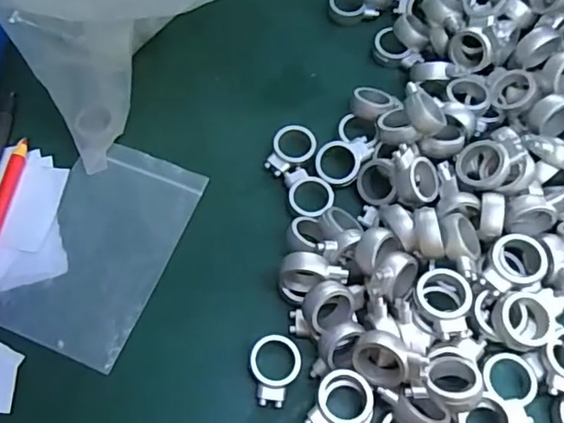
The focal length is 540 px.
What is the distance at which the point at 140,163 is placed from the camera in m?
0.322

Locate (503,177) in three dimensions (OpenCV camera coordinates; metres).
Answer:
(0.116, -0.018, 0.296)

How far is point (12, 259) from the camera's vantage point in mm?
292

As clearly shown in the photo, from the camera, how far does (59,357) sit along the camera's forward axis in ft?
0.890

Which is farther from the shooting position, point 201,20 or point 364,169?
point 201,20

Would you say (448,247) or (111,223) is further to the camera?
(111,223)

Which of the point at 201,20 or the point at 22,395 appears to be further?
the point at 201,20

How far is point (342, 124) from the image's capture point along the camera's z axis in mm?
332

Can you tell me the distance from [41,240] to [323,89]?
0.640 ft

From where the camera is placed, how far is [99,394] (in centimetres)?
26.9

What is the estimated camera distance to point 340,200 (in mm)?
316

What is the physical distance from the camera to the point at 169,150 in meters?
0.331

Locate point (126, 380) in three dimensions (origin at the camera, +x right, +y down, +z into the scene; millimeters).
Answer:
(-80, 87, 273)

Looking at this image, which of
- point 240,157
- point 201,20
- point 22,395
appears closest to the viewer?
point 22,395

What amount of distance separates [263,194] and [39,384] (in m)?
0.158

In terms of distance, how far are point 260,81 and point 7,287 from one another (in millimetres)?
201

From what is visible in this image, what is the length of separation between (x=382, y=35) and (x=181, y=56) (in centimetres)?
13.4

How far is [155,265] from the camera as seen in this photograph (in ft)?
0.980

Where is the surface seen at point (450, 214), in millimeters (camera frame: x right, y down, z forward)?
(85, 2, 286)

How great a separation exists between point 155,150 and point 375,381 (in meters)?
0.183

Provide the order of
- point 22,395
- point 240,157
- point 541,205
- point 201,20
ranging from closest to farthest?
point 22,395
point 541,205
point 240,157
point 201,20

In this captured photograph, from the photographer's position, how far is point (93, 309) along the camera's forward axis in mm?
285

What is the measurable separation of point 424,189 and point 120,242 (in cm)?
17.4
